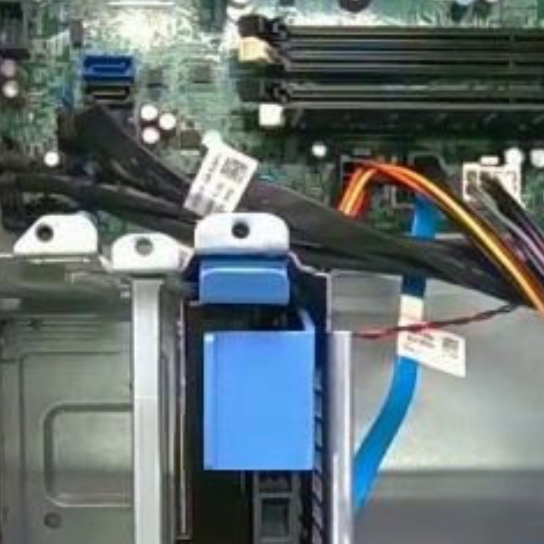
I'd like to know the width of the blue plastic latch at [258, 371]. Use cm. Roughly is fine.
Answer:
2cm
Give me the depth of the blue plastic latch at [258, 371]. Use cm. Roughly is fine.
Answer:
17cm
